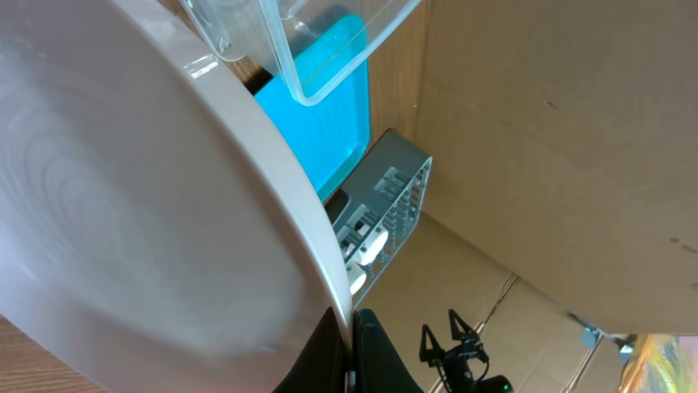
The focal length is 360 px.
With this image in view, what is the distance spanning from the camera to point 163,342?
0.466 feet

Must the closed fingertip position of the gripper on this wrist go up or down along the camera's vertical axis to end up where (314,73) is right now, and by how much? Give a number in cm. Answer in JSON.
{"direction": "up", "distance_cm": 12.1}

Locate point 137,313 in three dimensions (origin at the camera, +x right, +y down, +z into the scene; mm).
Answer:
(-85, 46, 140)

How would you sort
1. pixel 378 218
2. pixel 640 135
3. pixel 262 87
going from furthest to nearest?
pixel 378 218, pixel 640 135, pixel 262 87

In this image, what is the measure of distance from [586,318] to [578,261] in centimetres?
37.6

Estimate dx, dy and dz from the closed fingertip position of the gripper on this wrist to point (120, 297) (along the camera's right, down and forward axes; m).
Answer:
(-0.090, 0.005, 0.043)

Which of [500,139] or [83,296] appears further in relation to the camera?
[500,139]

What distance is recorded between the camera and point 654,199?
0.561 meters

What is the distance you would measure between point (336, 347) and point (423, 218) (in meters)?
1.252

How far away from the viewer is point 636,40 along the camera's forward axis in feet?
1.321

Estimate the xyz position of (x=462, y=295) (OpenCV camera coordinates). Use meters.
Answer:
(0.386, 0.337, 1.229)

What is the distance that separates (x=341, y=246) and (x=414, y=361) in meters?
0.726

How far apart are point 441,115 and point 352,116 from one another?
11.43 inches

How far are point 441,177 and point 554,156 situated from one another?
36.6cm

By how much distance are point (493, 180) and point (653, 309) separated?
47.6 centimetres

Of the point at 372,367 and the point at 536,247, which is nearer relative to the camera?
the point at 372,367

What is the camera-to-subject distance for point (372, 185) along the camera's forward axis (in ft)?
2.244

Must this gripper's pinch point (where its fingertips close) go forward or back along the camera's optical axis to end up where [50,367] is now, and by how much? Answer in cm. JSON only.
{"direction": "forward", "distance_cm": 23.4}

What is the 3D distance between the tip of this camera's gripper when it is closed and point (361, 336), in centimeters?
2.2

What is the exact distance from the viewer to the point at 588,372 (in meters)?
1.151

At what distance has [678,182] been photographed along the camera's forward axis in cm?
51.1

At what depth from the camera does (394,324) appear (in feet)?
3.954

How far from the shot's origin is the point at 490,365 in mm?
1175

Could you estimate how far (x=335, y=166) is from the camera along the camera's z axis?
0.599m

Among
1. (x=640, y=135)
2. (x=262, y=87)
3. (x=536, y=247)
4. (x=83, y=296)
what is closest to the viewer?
(x=83, y=296)

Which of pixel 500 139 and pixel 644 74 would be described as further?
pixel 500 139

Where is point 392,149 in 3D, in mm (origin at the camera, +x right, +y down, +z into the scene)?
(80, -98, 704)
